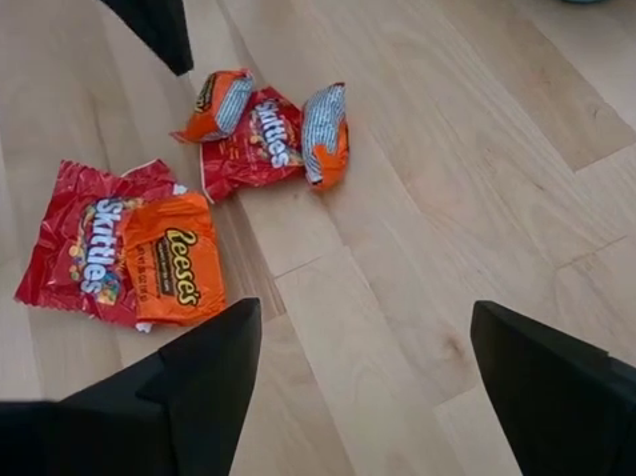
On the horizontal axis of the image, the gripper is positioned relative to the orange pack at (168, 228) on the right.
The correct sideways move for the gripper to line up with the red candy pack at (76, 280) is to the left.
